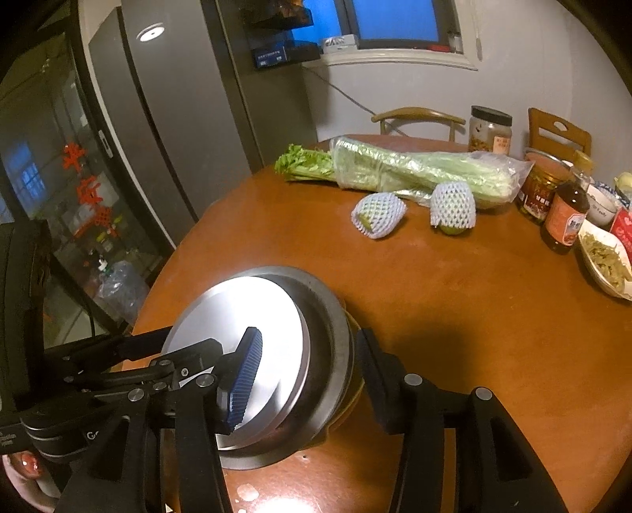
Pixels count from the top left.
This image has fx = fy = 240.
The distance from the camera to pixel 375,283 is twenty-five centimetres.
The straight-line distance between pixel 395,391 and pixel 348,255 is twenty-two centimetres.
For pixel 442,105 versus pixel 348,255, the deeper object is pixel 442,105.
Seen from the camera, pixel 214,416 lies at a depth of six centimetres.
